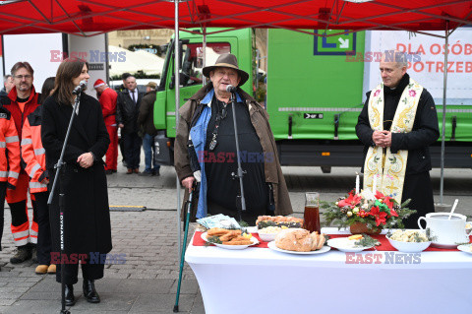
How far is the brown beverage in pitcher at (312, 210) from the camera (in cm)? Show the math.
Edge pixels: (312, 192), (312, 232)
Real size ≈ 23.7 cm
Size in pixels = 232 − 192 = 40 px
Focal length ≈ 520 px
Distance from the camera = focal length × real size ÷ size in pixels = 520 × 23.7 ÷ 40 = 308.1 cm
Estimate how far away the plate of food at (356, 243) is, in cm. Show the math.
Edge pixels: (330, 247), (377, 239)
Real size ≈ 26.1 cm
Size in pixels = √((377 − 330)² + (247 − 239)²) = 48 px
Distance from the camera = focal length × real size ÷ size in pixels = 520 × 26.1 ÷ 48 = 282.8 cm
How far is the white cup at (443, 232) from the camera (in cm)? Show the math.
Edge pixels: (417, 222), (466, 222)
Real size ≈ 27.8 cm
Size in pixels = 466 − 417 = 49 px
Distance from the camera = focal length × real size ÷ size in pixels = 520 × 27.8 ÷ 49 = 295.0 cm
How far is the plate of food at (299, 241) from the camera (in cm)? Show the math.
Edge pixels: (267, 244), (330, 247)
Real size ≈ 33.7 cm
Size in pixels = √((330 − 267)² + (247 − 244)²) = 63 px
Distance from the camera = focal length × real size ÷ size in pixels = 520 × 33.7 ÷ 63 = 278.2 cm
